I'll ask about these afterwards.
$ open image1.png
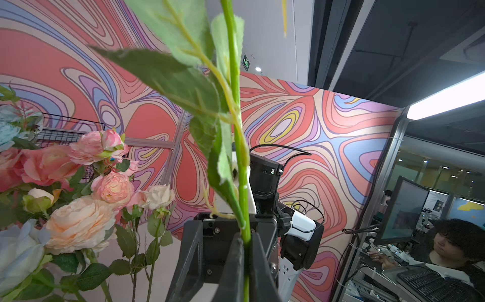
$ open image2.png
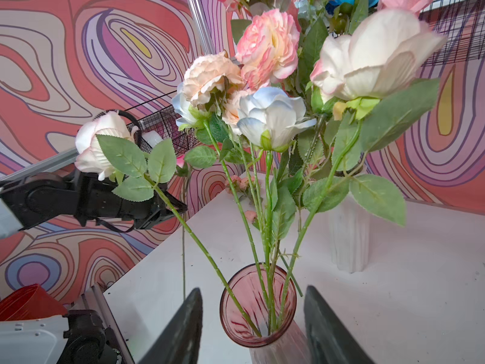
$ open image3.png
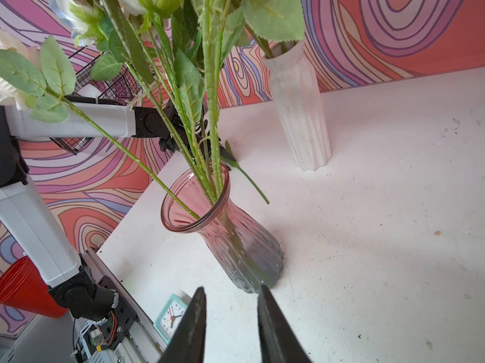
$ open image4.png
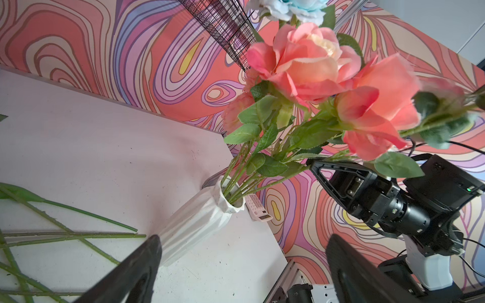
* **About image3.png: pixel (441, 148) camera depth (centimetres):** 37.8
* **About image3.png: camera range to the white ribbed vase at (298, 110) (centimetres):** 36.8
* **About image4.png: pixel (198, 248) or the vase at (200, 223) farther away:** pixel (198, 248)
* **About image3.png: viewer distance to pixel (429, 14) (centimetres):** 45.8
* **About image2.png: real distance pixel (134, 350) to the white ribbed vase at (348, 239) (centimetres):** 52.7
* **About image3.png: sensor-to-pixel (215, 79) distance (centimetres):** 14.9
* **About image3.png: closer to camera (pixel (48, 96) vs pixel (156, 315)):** pixel (48, 96)
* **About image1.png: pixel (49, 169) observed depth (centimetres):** 28.4
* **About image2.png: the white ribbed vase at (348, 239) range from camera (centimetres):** 41.0
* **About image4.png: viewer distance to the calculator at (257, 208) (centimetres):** 78.5
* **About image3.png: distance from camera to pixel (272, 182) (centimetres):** 49.8
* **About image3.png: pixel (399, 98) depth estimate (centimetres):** 49.0
